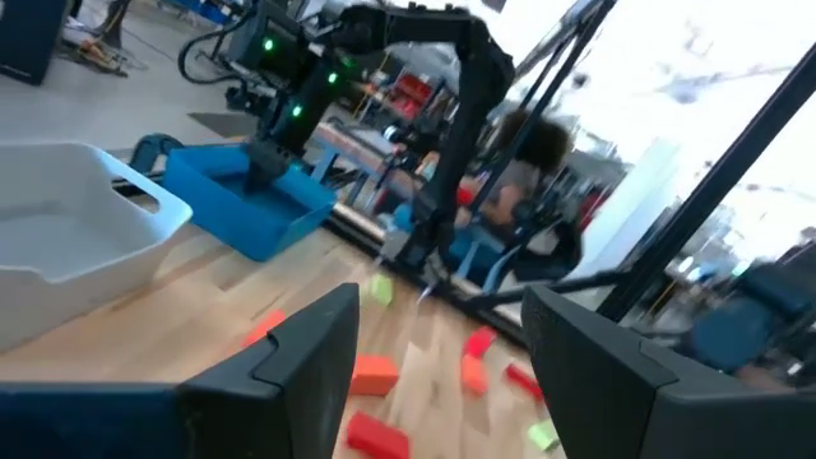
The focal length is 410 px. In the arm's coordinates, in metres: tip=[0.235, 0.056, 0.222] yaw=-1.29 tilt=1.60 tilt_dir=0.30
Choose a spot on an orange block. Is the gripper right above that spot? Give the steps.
Orange block: pixel (375, 375)
Going straight down, the gripper lands: below the image
Offset right in the image ≈ 0.068 m
Offset up in the image ≈ 0.265 m
Image right, in the arm's axes = (cos(yaw), sin(yaw)) = (cos(-1.29), sin(-1.29)) = (0.277, -0.961)
Image up, in the arm's axes = (-sin(yaw), cos(yaw)) = (0.961, 0.277)
Move = offset right × image right + offset up × image up = 0.068 × (0.277, -0.961) + 0.265 × (0.961, 0.277) = (0.274, 0.008) m
Goal = tip + move = (0.235, 0.056) + (0.274, 0.008) = (0.509, 0.064) m
Distance to move = √(0.274² + 0.008²) = 0.274 m
Lined up (within 0.02 m)? 0.274 ≥ 0.02, so no
